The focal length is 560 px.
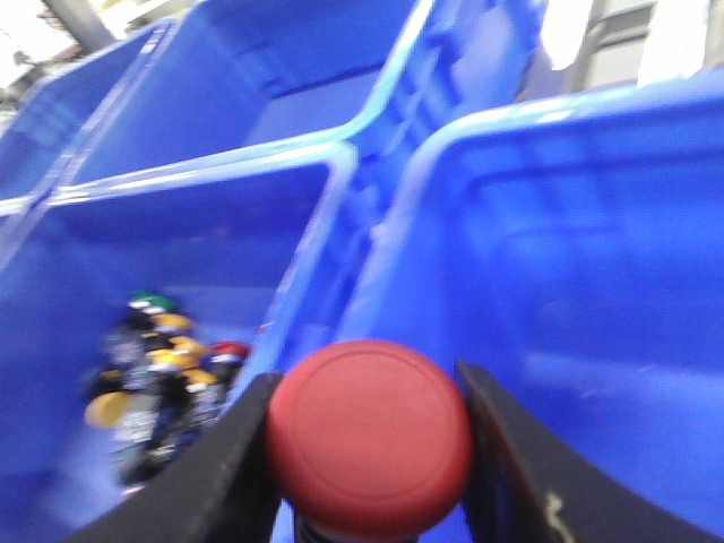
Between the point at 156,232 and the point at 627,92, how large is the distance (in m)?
0.439

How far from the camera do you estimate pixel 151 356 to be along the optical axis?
50.5 centimetres

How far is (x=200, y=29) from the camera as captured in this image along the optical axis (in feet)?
2.358

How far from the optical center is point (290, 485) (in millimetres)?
90

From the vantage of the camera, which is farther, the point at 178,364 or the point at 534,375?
the point at 178,364

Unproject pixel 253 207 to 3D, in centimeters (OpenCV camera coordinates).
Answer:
(-8.1, -3.9, 43.1)

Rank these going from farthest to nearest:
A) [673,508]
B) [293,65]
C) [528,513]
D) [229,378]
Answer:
[293,65], [229,378], [673,508], [528,513]

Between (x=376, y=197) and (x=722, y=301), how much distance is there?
20.8 cm

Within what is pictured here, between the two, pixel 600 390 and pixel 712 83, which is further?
pixel 600 390

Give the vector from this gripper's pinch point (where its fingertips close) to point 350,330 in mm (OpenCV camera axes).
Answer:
(-7, 0, 130)

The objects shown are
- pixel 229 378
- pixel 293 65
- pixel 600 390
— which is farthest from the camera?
pixel 293 65

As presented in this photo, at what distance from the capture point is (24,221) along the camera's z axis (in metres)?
0.576

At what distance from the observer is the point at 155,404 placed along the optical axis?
18.58 inches

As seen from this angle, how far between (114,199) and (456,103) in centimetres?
31.2

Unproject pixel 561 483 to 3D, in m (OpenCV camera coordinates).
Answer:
(0.026, 0.029, 0.072)

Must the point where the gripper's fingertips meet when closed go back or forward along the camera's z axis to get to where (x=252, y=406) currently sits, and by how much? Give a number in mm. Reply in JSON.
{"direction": "back", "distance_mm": 21}

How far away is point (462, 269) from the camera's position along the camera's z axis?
306mm

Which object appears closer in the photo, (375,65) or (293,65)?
(375,65)

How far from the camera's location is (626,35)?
52.0 cm

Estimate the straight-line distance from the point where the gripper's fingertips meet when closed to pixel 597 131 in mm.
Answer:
190

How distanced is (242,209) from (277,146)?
0.252 feet

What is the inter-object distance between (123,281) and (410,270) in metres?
0.471

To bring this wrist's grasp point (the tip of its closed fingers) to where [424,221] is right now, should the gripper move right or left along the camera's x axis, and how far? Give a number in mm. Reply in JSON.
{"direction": "right", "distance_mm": 30}

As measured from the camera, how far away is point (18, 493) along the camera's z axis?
1.823 ft

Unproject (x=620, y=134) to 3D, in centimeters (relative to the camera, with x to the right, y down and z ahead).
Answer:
(11.5, -5.4, 24.6)

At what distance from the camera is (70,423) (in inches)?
23.37

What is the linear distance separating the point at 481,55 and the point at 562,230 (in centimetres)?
20.5
